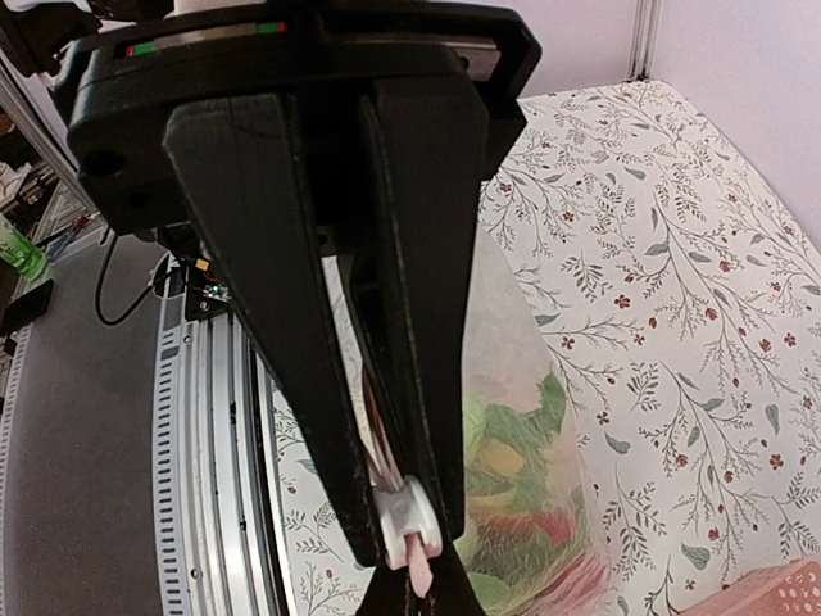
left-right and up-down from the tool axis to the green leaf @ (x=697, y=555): Right by 0.246 meters / down by 0.228 meters.
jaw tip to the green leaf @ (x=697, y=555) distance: 0.350 meters.
